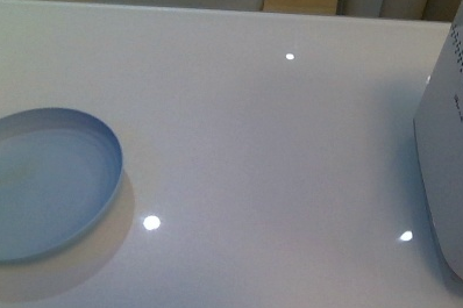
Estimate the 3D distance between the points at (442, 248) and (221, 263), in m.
0.214
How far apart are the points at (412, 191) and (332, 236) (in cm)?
9.9
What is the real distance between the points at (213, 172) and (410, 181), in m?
0.218
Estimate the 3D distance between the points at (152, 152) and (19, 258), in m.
0.181
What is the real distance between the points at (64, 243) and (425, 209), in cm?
36.5
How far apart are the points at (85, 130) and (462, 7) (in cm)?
42.2
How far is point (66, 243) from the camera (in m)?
0.432
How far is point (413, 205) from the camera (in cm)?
49.1
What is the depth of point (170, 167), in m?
0.524
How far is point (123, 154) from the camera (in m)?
0.506
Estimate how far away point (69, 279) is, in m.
0.452
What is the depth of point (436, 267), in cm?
43.4
